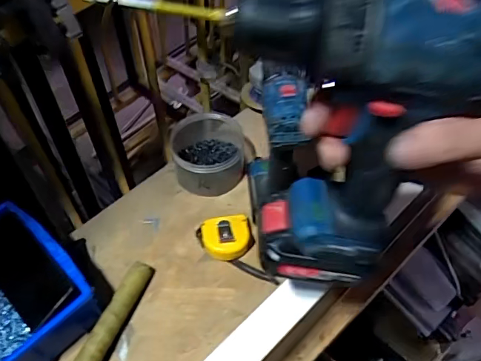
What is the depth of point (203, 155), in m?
0.659
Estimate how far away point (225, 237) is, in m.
0.613
